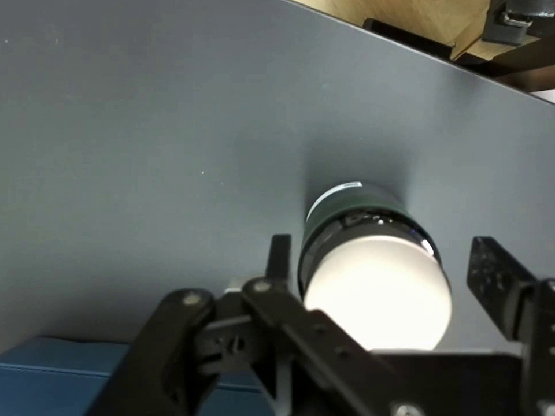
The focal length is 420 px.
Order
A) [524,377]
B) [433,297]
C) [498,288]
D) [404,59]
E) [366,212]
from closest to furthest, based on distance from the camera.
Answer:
[524,377]
[498,288]
[433,297]
[366,212]
[404,59]

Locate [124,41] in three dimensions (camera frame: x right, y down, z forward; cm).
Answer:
(-9.2, -10.1, 26.3)

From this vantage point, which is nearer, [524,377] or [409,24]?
[524,377]

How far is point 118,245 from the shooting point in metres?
0.291

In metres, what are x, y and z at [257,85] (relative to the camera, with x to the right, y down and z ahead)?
(-0.012, -0.074, 0.259)

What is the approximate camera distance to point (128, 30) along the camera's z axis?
262 millimetres

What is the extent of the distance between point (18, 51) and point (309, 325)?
10.75 inches

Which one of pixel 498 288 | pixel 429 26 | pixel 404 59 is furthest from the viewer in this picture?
pixel 429 26

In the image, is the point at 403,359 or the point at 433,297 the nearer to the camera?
the point at 403,359

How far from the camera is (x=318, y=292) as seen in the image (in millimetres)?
163

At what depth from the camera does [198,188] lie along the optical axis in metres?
0.276

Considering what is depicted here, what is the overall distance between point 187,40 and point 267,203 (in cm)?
10.9

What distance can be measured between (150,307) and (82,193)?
88mm

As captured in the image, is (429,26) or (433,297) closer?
(433,297)

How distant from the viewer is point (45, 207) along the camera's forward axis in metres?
0.292

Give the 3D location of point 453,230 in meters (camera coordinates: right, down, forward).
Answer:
(0.112, 0.014, 0.262)

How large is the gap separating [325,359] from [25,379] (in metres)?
0.245

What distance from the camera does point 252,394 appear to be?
0.830 ft

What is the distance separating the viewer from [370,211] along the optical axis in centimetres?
19.1

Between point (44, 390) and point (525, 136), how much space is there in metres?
0.317

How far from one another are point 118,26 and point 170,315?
0.218 meters

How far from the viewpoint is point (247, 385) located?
262mm

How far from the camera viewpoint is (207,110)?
26.5 cm
